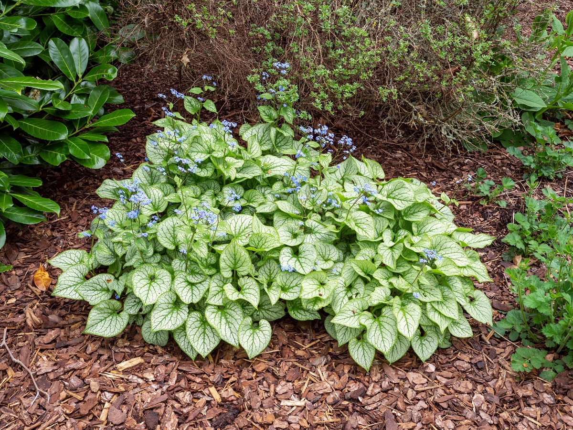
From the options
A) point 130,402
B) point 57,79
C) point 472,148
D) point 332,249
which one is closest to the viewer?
point 130,402

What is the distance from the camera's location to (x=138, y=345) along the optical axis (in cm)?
259

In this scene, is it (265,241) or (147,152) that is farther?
(147,152)

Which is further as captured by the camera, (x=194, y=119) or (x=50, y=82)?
(x=194, y=119)

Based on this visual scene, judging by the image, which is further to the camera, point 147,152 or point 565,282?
point 147,152

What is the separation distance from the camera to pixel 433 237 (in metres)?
2.81

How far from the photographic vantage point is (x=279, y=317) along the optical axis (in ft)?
8.76

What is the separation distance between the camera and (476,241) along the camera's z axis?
2.92 metres

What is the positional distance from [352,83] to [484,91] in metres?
1.12

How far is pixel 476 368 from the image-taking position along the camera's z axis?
2.59 metres

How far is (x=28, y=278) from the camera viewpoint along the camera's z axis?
2936 millimetres

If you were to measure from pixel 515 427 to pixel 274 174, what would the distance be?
6.96 feet

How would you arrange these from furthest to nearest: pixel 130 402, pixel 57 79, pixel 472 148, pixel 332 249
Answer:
pixel 472 148 → pixel 57 79 → pixel 332 249 → pixel 130 402

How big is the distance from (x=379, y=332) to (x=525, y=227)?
5.27ft

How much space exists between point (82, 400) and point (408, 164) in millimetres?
3133

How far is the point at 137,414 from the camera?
2.24 m

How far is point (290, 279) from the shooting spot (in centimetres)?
262

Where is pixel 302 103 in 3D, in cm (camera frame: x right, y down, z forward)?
(14, -97, 376)

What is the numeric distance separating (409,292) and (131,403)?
1.69 meters

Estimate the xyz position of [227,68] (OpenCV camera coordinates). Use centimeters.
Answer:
(-49, -123, 360)

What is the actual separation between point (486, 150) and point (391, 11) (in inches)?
61.2

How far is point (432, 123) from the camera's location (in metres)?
3.84

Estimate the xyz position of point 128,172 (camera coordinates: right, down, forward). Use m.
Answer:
(-1.36, -0.36, 3.71)
